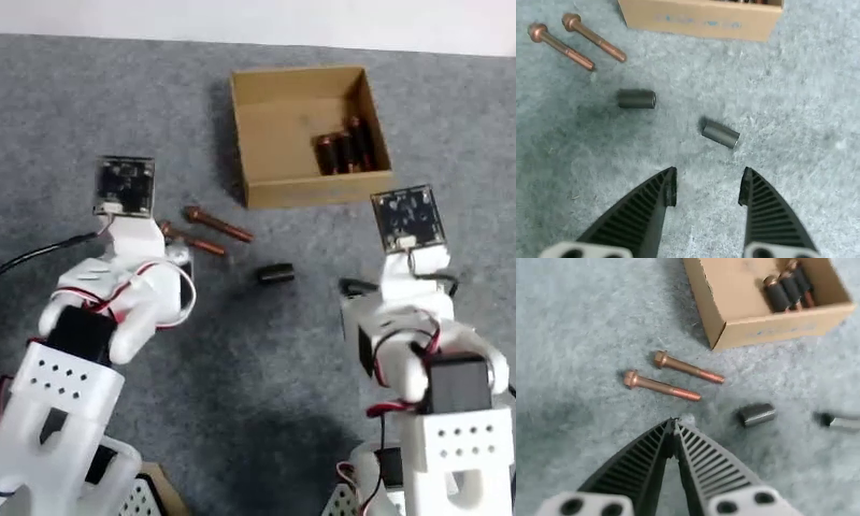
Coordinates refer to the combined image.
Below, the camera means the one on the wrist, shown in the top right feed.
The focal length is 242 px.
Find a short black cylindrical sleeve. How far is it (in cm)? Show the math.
Pixel: (636, 100)
Edge pixels: (617, 98), (655, 99)
Size in the image = √((655 − 617)² + (99 − 98)²) = 38 px
True size ≈ 3.7 cm
Distance from the camera = focal length × true size / size in the image = 242 × 3.7 / 38 = 23.6 cm
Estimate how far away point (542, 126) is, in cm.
23.9
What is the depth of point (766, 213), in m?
0.100
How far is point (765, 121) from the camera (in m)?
0.250
